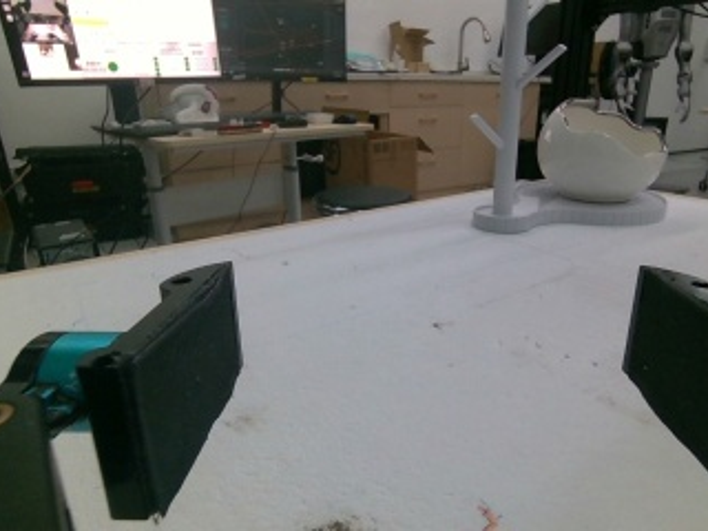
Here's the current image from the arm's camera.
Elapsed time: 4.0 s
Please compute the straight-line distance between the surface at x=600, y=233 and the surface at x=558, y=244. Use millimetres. 75
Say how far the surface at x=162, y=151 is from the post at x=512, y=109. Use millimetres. 1175
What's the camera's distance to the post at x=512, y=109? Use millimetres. 444
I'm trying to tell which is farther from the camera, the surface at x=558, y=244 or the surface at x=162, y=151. surface at x=162, y=151
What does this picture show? It shows a white tabletop seen between two black gripper fingers, with a grey branched stand and a white bowl-like container with a jagged rim at the far edge.
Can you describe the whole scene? Two black gripper fingers reach in from the left and right over a white, slightly smudged table. At the far side of the table is a grey stand with peg-like branches, and a white rounded container with an uneven rim sits on its base. Behind it is a room with two monitors, a desk, cardboard boxes, and a counter with drawers and a faucet.
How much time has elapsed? 4.0 s
